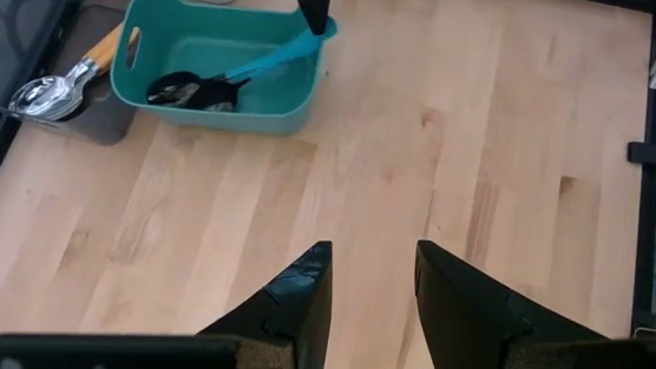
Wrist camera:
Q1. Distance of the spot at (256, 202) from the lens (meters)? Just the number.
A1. 0.430

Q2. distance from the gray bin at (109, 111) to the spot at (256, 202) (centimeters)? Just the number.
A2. 19.1

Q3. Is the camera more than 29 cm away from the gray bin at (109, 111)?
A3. yes

